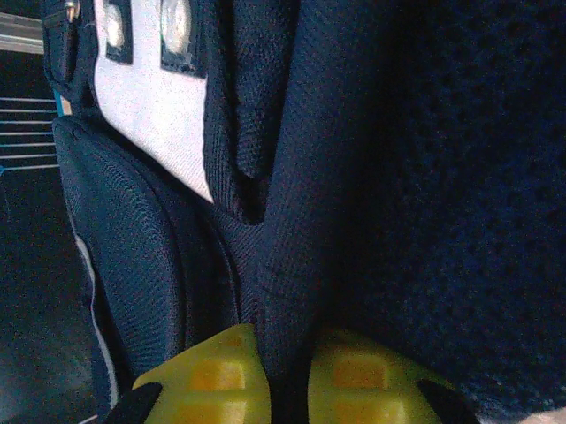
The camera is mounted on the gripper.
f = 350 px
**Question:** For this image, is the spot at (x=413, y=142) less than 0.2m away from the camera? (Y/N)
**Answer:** Y

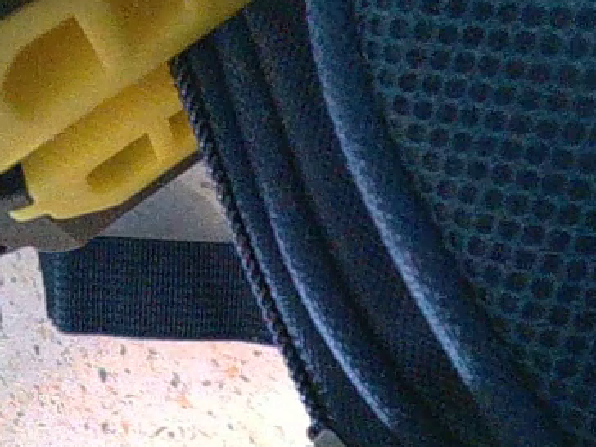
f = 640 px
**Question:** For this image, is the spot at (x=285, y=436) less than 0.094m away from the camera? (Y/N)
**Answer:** N

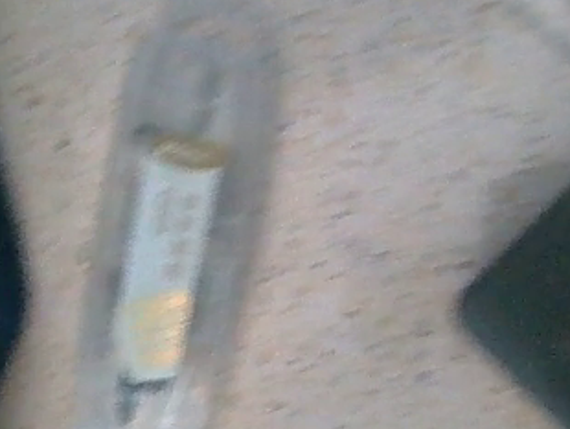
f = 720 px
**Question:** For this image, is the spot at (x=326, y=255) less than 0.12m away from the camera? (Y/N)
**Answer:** N

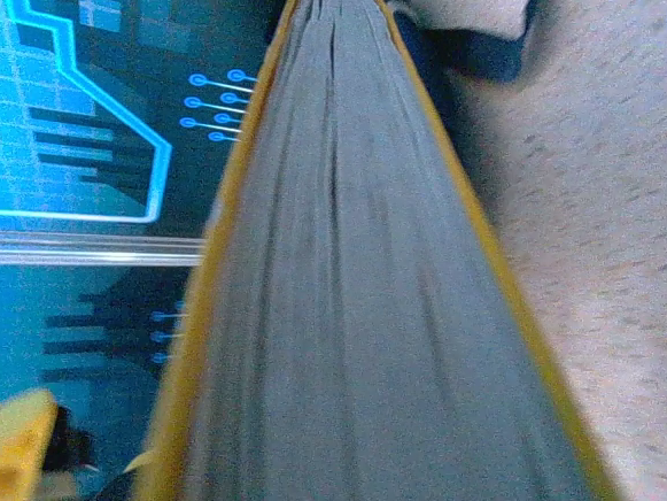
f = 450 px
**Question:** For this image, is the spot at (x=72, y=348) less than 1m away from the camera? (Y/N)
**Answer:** Y

